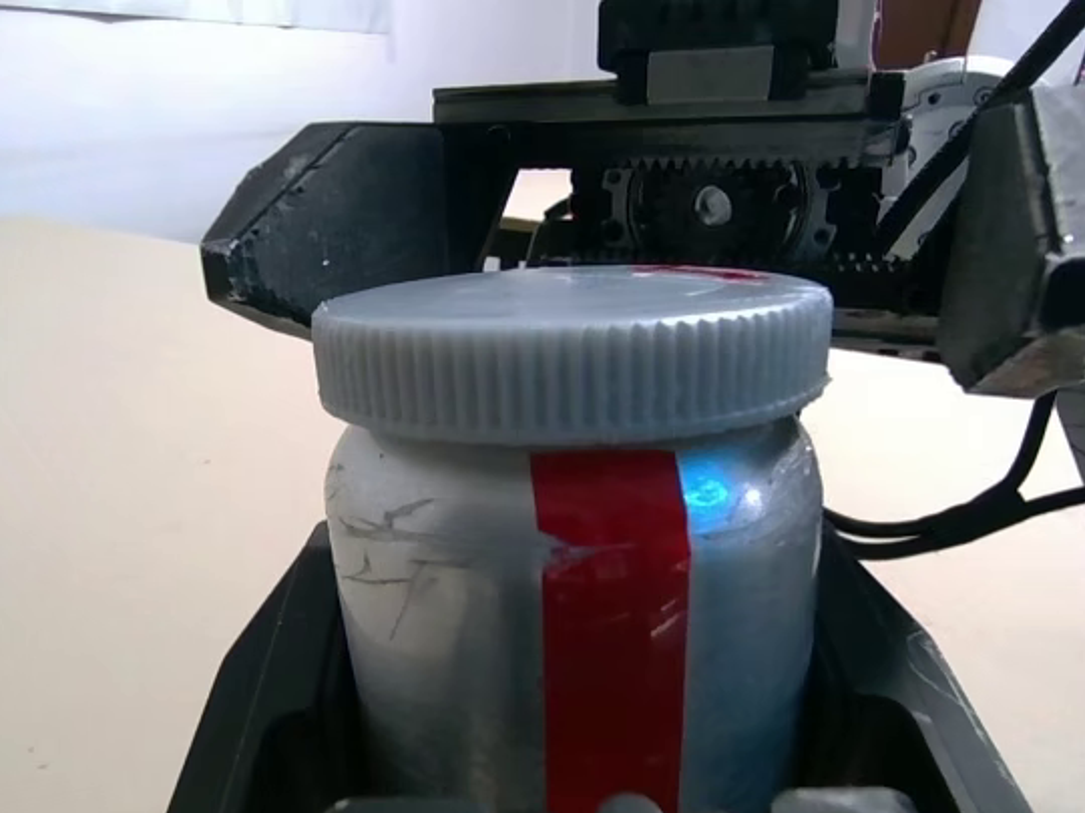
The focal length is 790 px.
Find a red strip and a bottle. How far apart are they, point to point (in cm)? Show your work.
Red strip: pixel (615, 581), depth ≈ 7.1 cm
Bottle: pixel (571, 496), depth ≈ 7.1 cm
Offset in the image plane ≈ 0.9 cm
Depth offset = 7.1 − 7.1 = 0.0 cm
Total distance = √(offset in the image plane² + depth offset²) = √(0.9² + 0.0²) = 0.9 cm
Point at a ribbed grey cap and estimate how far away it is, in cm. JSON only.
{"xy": [549, 356], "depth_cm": 6.9}
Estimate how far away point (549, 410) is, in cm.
7.0
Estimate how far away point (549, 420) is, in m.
0.070
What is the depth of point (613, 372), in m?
0.069
